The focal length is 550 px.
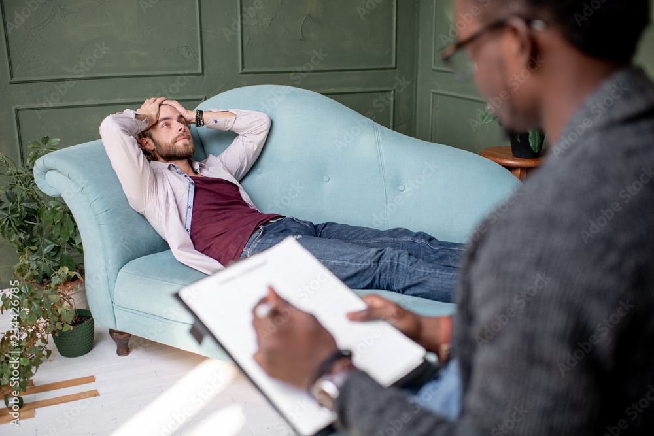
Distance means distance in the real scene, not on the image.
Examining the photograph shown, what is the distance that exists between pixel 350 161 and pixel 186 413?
3.53 ft

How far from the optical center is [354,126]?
7.05 feet

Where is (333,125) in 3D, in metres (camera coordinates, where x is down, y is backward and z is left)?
(-0.37, -2.17, -0.03)

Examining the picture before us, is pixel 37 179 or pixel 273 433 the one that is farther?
pixel 37 179

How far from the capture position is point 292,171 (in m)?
2.22

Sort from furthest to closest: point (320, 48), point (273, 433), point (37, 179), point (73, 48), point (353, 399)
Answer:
point (320, 48) → point (73, 48) → point (37, 179) → point (273, 433) → point (353, 399)

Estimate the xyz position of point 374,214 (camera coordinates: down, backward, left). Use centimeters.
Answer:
(-1, -208, -18)

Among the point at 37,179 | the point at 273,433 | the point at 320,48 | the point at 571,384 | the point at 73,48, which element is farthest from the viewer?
the point at 320,48

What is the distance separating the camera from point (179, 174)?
212 centimetres

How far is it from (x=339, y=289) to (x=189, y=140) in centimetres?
150

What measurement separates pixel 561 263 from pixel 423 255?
1.34 meters

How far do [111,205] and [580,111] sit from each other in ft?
5.64

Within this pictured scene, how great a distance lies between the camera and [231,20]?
3.08 metres

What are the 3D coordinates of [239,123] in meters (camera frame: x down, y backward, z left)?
(-0.38, -2.20, 0.36)

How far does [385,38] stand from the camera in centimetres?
354

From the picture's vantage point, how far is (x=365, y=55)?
3498 millimetres

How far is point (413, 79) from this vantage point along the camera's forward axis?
145 inches

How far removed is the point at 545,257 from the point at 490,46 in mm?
245

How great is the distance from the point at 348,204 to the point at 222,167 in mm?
545

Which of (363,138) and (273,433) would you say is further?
(363,138)

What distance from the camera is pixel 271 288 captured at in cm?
73

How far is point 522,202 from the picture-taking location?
487 millimetres

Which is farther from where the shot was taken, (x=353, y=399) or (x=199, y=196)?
(x=199, y=196)
